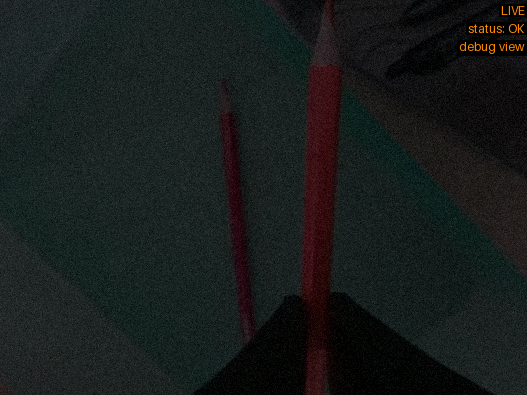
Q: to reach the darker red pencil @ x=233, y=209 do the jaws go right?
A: No.
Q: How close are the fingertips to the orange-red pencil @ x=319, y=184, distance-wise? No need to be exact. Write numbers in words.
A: Four centimetres.
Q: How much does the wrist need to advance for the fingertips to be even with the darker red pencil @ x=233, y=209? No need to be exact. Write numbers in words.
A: Twelve centimetres.
